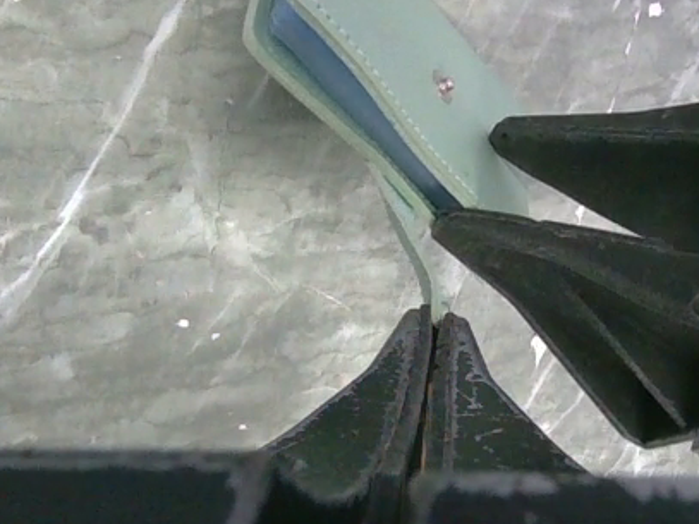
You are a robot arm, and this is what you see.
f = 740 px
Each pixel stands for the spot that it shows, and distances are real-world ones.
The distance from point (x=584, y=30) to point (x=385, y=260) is 11.3 cm.
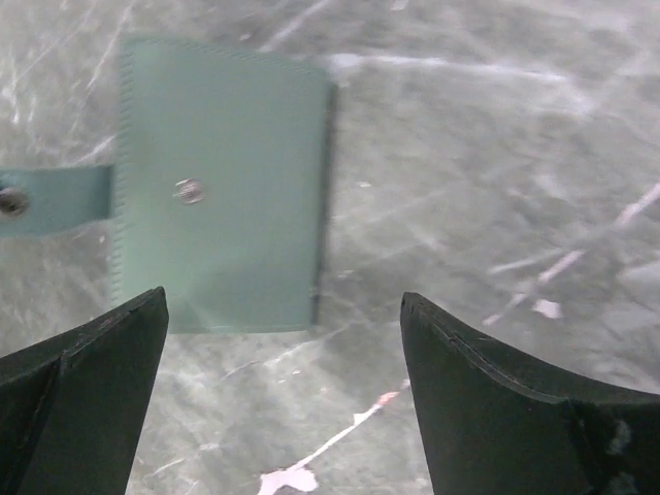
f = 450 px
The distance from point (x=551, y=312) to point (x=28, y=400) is 15.7 cm.
